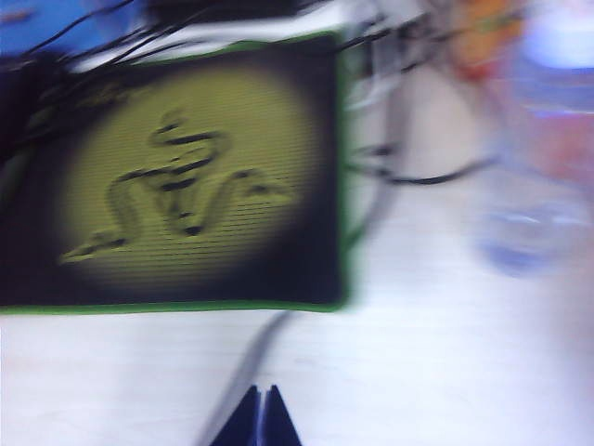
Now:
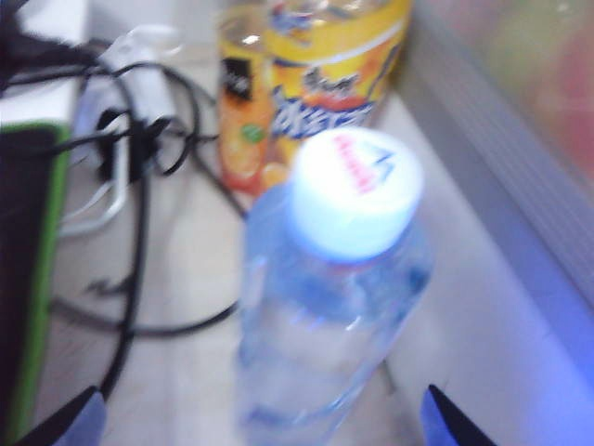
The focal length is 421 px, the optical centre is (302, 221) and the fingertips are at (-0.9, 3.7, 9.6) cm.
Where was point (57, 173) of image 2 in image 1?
[340, 64]
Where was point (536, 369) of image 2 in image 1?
out of view
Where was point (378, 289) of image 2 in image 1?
out of view
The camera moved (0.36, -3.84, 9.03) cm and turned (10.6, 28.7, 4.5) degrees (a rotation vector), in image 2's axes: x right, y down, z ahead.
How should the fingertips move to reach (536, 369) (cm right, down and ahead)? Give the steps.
Match in image 1: out of view, so can't triangulate
Depth ≈ 14.9 cm
Right of the camera = (x - centre x) * depth / focal length = (536 - 302) * 14.9 / 421 = 8.3 cm
Down from the camera = (y - centre y) * depth / focal length = (369 - 221) * 14.9 / 421 = 5.2 cm
Offset = (right, down, depth) - fingertips = (8.3, 5.2, 14.9) - (-0.9, 3.7, 9.6) = (9.2, 1.5, 5.3) cm
If I closed now, would that point be between the fingertips? no
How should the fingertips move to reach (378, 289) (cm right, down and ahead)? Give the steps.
Match in image 1: out of view, so can't triangulate
Depth ≈ 11.5 cm
Right of the camera = (x - centre x) * depth / focal length = (378 - 302) * 11.5 / 421 = 2.1 cm
Down from the camera = (y - centre y) * depth / focal length = (289 - 221) * 11.5 / 421 = 1.9 cm
Offset = (right, down, depth) - fingertips = (2.1, 1.9, 11.5) - (-0.9, 3.7, 9.6) = (3.0, -1.8, 1.9) cm
If I closed now, would that point be between the fingertips? no
